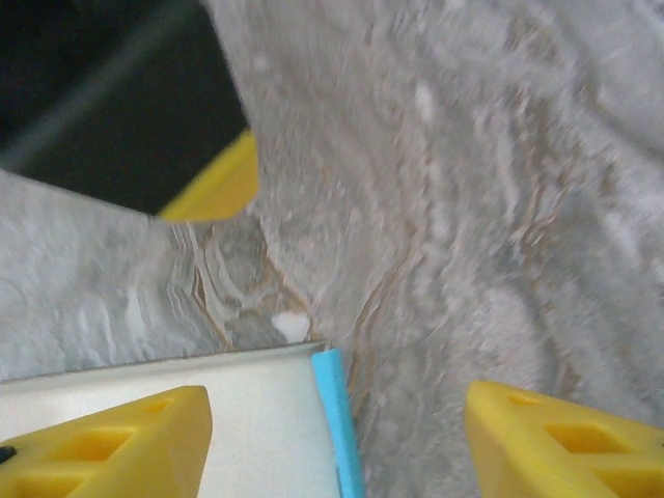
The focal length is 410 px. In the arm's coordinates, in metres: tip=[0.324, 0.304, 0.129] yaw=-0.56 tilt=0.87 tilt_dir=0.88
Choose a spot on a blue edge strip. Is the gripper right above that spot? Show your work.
Blue edge strip: pixel (339, 436)
Where the gripper would land: (302, 416)
Gap right in the picture ≈ 0.016 m
Gap up in the picture ≈ -0.008 m
Picture right, in the arm's axes = (cos(yaw), sin(yaw)) = (cos(-0.56), sin(-0.56)) = (0.847, -0.531)
Picture up, in the arm's axes = (-sin(yaw), cos(yaw)) = (0.531, 0.847)
Move = gap right · picture right + gap up · picture up = 0.016 · (0.847, -0.531) + (-0.008) · (0.531, 0.847) = (0.009, -0.015) m
New position = tip + move = (0.324, 0.304) + (0.009, -0.015) = (0.333, 0.289) m
Length of the move = √(0.009² + (-0.015)²) = 0.017 m
Lined up (within 0.02 m)? 0.017 < 0.02, so yes
